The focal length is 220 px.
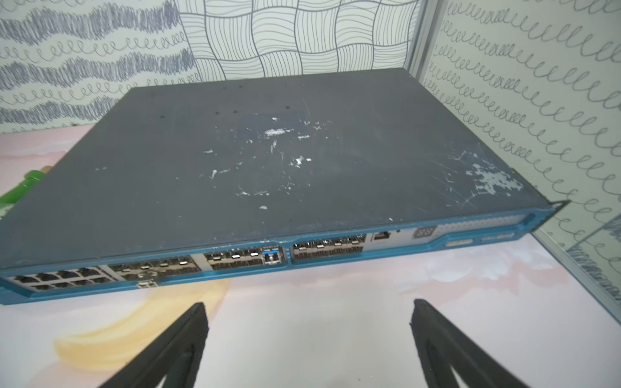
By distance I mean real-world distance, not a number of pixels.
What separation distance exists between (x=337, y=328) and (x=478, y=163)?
19.5 cm

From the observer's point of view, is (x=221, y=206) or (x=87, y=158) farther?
(x=87, y=158)

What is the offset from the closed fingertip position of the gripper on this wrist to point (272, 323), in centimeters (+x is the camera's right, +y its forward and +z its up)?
(-2.7, 7.0, -4.4)

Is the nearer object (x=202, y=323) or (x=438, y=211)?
(x=202, y=323)

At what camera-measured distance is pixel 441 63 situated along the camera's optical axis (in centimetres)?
39.1

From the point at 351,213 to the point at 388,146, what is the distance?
0.098 meters

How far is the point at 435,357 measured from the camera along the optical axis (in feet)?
0.268

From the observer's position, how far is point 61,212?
0.595 feet

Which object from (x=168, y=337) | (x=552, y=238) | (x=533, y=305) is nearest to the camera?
(x=168, y=337)

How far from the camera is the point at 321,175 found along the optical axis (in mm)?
207

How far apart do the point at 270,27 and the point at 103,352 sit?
412 mm

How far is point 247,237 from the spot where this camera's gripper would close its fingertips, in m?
0.085

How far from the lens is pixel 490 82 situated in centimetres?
30.8

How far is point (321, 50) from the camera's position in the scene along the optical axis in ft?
1.272

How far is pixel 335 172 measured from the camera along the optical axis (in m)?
0.209

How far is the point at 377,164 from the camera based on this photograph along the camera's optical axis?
215 millimetres

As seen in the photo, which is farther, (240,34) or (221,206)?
(240,34)

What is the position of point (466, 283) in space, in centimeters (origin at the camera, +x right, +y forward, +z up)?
(13.4, 18.2, -7.3)

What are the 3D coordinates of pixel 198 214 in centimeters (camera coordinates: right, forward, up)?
(-9.0, 18.0, -1.9)

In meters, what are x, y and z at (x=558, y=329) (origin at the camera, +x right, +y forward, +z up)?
(0.183, 0.159, -0.096)

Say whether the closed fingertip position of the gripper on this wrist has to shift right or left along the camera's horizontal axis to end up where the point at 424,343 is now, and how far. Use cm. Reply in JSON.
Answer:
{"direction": "right", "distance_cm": 4.6}

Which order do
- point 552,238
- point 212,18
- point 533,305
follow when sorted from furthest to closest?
point 212,18 → point 552,238 → point 533,305

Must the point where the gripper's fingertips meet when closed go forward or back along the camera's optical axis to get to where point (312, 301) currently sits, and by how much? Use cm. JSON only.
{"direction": "forward", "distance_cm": 8.0}

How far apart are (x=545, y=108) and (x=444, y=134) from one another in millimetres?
123

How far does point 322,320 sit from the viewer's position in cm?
16.6

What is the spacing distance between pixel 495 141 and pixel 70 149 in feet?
1.757

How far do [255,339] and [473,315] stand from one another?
6.50 inches
